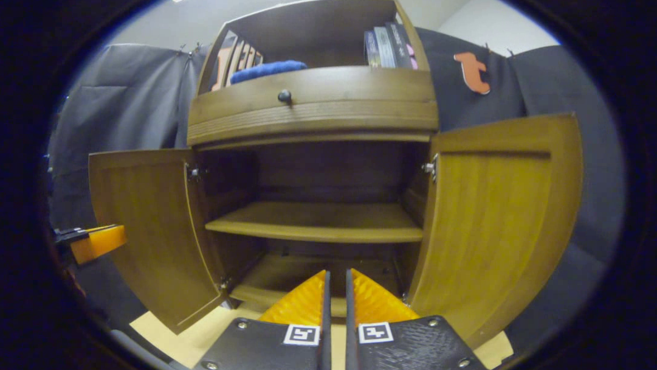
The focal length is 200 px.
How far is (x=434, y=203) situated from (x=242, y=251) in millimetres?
577

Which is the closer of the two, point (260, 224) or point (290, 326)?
point (290, 326)

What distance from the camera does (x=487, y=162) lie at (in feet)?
0.52

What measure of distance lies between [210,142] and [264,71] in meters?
0.21

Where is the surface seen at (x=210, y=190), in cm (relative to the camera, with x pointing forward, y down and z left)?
(42.7, 1.2, 29.7)

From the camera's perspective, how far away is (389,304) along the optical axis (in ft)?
0.28

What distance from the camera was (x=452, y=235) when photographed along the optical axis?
24.1 cm

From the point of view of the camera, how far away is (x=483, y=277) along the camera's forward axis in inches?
5.69

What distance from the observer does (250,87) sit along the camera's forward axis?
332mm

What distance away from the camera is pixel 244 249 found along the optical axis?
0.58m

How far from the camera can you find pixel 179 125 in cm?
66.3

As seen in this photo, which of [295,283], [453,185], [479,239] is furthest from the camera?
[295,283]

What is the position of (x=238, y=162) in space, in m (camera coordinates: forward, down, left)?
(0.548, -0.081, 0.274)

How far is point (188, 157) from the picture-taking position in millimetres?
353

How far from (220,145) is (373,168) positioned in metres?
0.43

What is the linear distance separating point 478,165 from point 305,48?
844 millimetres

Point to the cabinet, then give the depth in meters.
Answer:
[312,105], 0.312 meters

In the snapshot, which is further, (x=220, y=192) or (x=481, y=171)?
(x=220, y=192)
